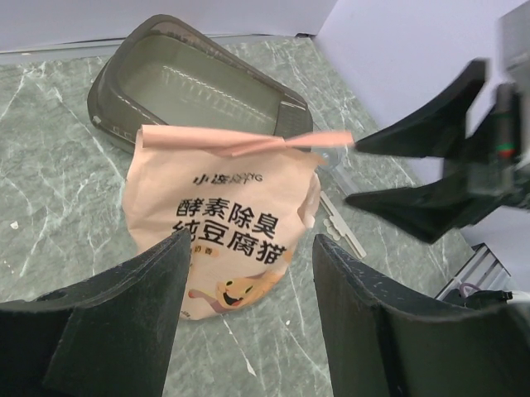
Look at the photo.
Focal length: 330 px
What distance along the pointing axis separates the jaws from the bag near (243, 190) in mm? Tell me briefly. About 122 mm along the axis.
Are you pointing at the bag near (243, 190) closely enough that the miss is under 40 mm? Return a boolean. false
